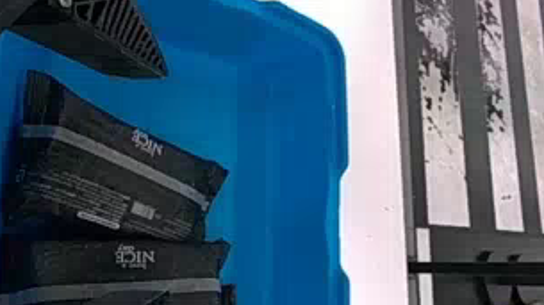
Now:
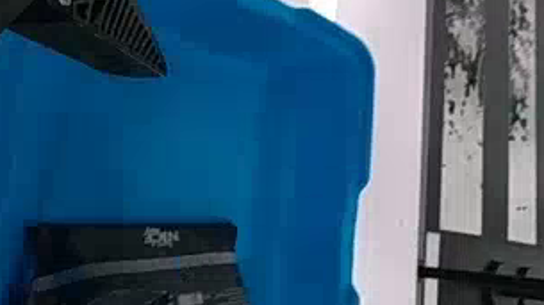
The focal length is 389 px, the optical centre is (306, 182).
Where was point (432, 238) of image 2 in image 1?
[421, 233]
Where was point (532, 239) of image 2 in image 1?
[519, 227]
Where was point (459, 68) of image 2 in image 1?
[432, 66]
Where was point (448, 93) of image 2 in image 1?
[424, 90]
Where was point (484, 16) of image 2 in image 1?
[452, 14]
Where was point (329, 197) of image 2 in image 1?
[311, 184]
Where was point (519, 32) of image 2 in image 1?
[488, 27]
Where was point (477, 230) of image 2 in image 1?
[465, 222]
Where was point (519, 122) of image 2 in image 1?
[496, 113]
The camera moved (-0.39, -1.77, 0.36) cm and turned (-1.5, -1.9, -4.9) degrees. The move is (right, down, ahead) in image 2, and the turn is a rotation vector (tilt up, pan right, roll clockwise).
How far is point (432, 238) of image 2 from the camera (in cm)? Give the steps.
In image 1: (421, 233)
Lens distortion: small
Without the rotation = (421, 233) rotated by (1.5, 1.9, 4.9) degrees = (430, 233)
Disparity in y = 233 − 238 = -5 px, too small to triangulate
Depth ≈ 179.2 cm
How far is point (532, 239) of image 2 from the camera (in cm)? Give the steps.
In image 1: (519, 227)
Lens distortion: small
Without the rotation = (519, 227) rotated by (1.5, 1.9, 4.9) degrees = (531, 236)
Disparity in y = 236 − 239 = -3 px, too small to triangulate
Depth ≈ 250.2 cm
